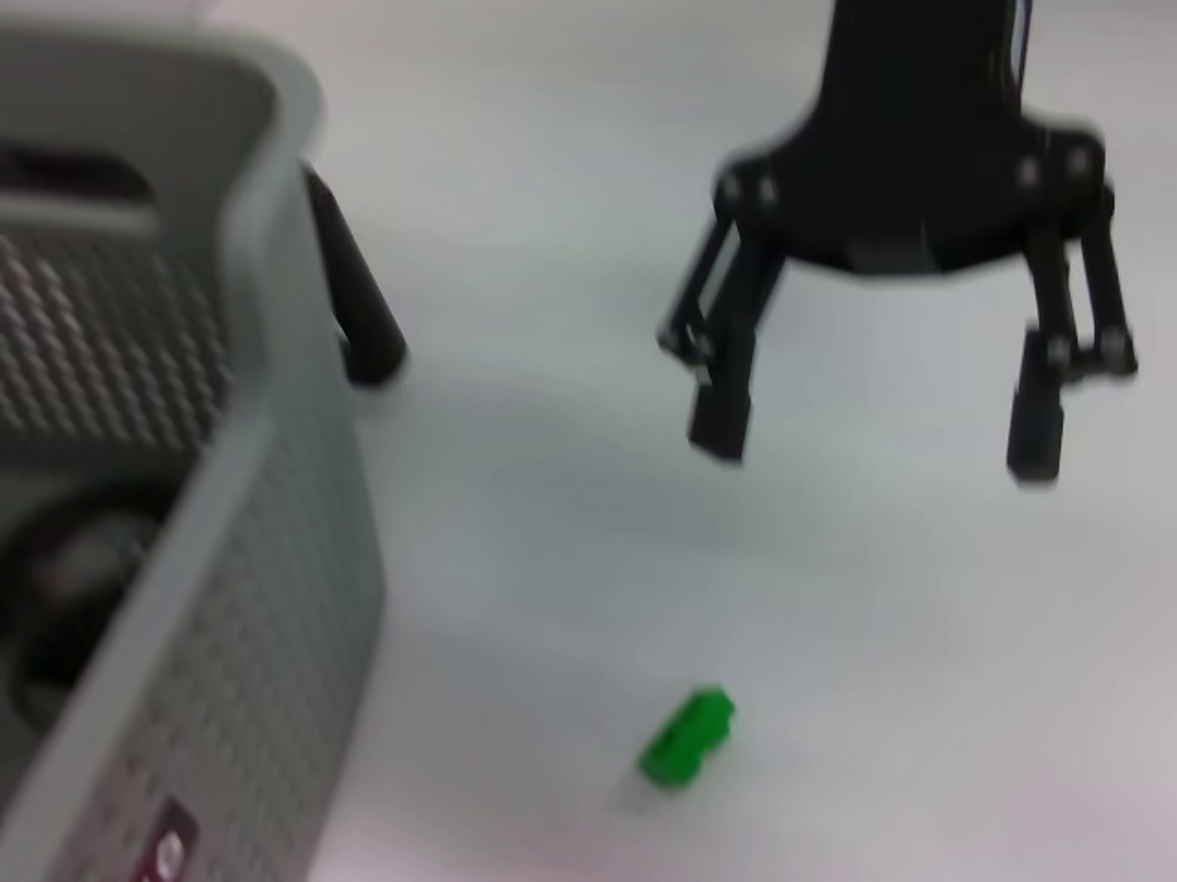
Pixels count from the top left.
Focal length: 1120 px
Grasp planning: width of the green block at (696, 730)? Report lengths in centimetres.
1.5 centimetres
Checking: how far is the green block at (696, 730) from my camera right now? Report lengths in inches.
13.1 inches
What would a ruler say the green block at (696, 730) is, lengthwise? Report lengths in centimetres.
3.3 centimetres
